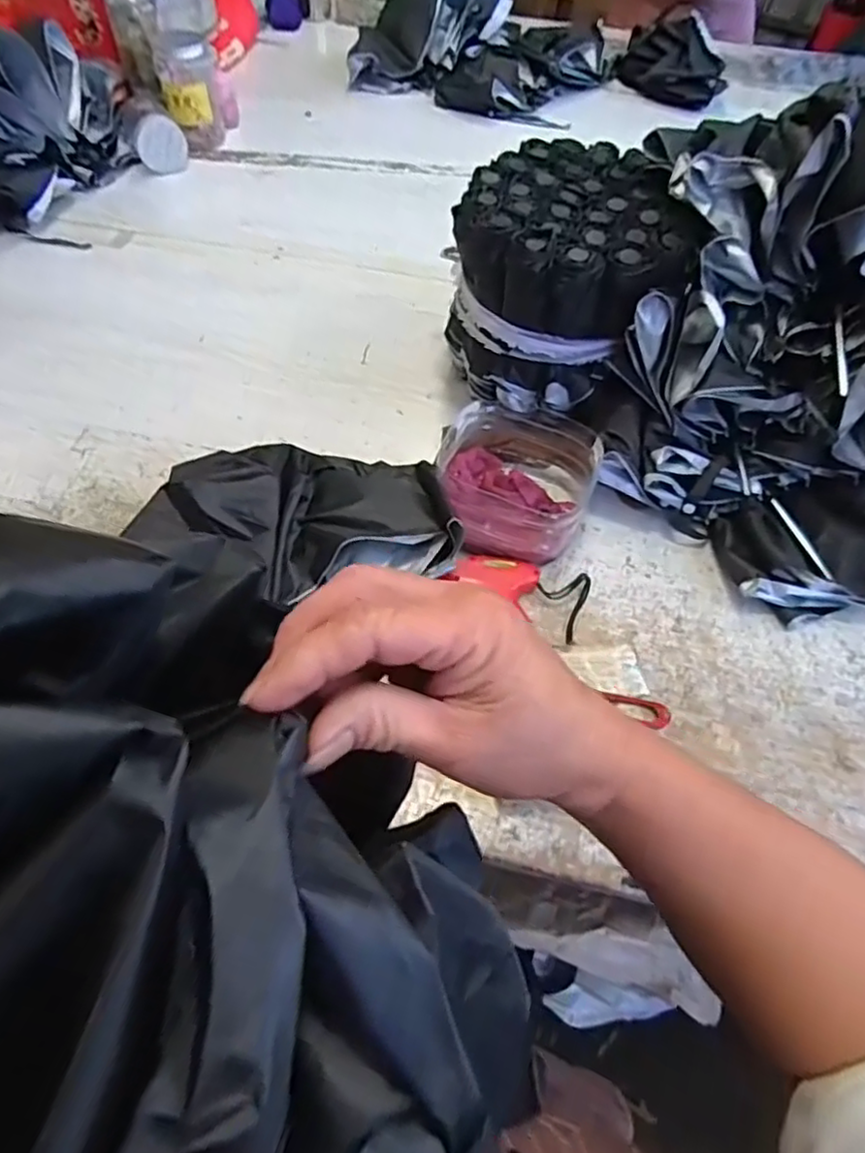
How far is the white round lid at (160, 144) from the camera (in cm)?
111.0
